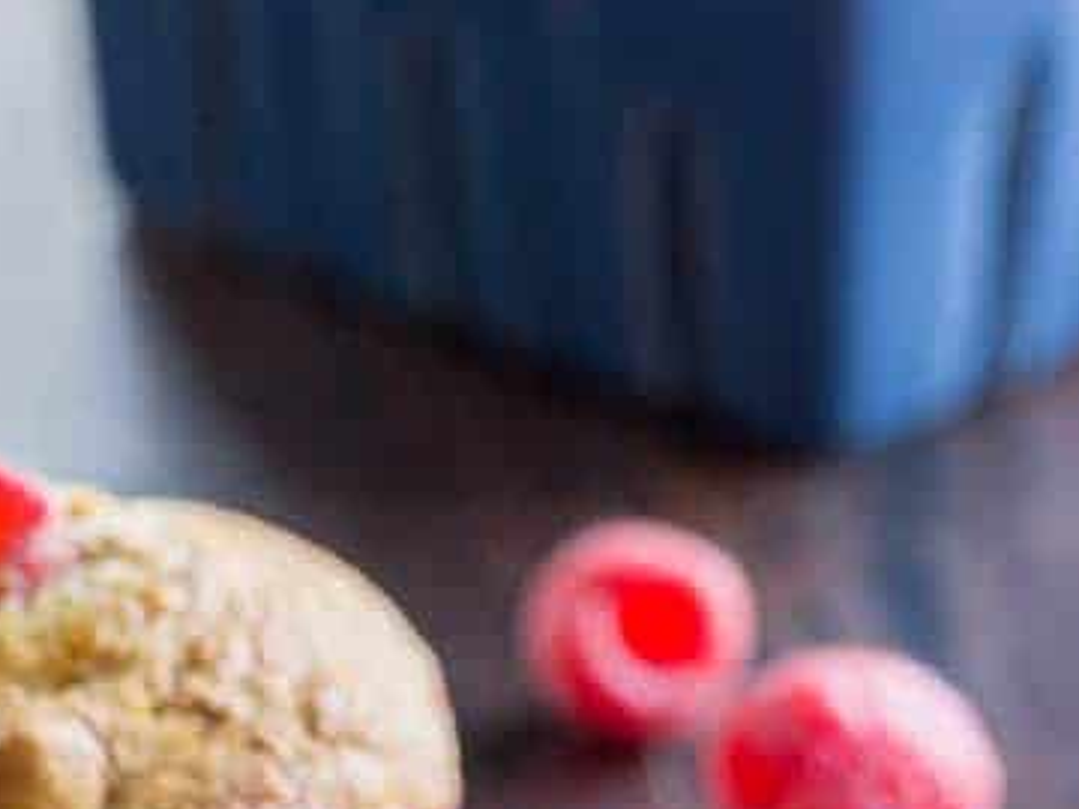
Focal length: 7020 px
the raspberry near (855, 774) depth value	621 mm
